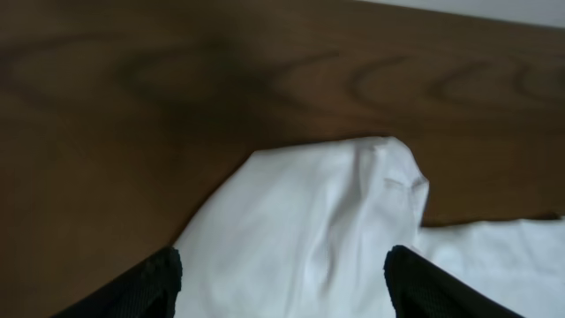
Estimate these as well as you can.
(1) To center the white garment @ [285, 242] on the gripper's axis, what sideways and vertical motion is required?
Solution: You'd move 0.1 cm to the right and 9.2 cm down.
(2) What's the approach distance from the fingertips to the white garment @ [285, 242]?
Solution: Estimated 11.0 cm.
